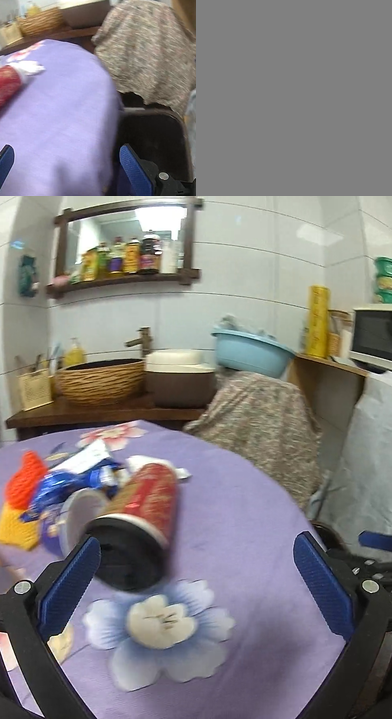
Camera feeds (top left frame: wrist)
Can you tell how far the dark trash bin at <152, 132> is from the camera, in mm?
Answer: Approximately 448 mm.
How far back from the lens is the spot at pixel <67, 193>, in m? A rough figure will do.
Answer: Approximately 0.13 m.
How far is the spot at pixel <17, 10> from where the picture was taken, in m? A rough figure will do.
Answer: Approximately 1.01 m.
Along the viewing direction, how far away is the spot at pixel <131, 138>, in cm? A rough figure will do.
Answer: Approximately 48 cm.
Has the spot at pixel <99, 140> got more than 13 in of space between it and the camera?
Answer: No.
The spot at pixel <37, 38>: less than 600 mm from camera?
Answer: No.
